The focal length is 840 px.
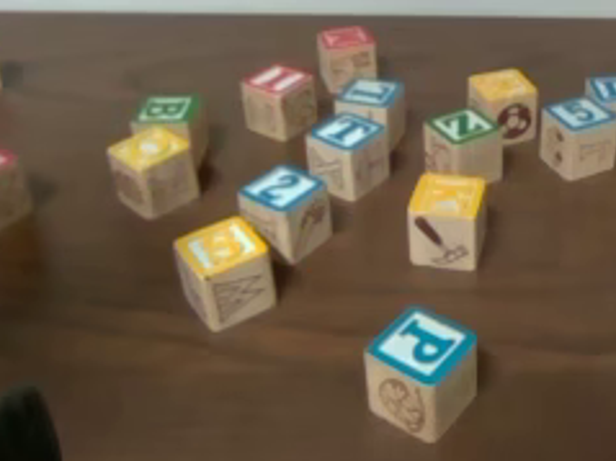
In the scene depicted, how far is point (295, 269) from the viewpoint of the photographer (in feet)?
1.26

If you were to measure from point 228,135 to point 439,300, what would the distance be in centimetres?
18.4

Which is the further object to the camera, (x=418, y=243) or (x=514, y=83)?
(x=514, y=83)

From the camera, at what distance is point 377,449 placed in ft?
0.98

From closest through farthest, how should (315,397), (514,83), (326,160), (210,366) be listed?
1. (315,397)
2. (210,366)
3. (326,160)
4. (514,83)

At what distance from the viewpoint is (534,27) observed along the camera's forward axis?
0.57 metres

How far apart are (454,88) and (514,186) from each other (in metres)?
0.11

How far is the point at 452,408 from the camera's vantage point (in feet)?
0.97

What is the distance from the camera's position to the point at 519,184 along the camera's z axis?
0.42 m

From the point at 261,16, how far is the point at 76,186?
228mm

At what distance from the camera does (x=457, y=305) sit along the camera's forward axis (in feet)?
1.16

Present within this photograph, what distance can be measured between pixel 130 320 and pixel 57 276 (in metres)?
0.05

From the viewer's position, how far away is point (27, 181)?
0.47 metres

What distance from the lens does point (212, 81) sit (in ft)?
1.79

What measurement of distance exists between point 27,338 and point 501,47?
343mm

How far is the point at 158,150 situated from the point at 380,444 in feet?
0.62

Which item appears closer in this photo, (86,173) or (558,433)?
(558,433)

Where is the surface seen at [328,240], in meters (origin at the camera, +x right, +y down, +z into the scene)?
(0.011, 0.004, 0.397)

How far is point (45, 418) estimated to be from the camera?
10.3 cm

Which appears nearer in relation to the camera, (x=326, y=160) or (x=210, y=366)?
(x=210, y=366)

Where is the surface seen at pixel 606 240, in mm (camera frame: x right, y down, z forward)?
(139, 6, 372)

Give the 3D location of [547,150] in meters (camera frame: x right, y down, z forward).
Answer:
(0.125, -0.041, 0.421)

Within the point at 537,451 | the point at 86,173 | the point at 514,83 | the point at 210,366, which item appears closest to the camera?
the point at 537,451
